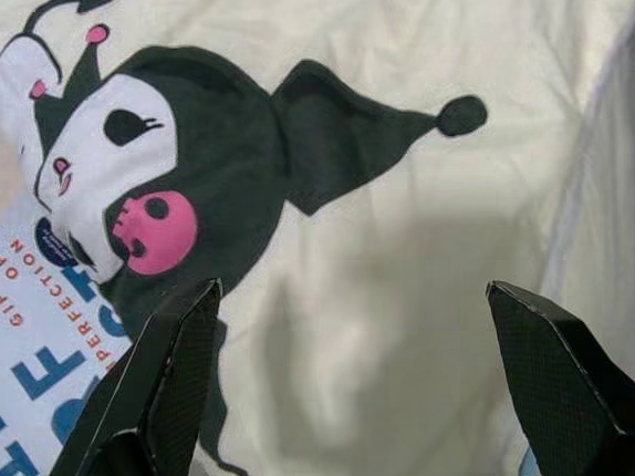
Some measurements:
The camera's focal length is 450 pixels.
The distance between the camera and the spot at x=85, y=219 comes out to 0.210 m.
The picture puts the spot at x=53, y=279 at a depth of 0.289 m.
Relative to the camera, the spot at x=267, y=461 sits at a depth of 0.186 m.
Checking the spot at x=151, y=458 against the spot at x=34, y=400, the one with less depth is the spot at x=151, y=458.
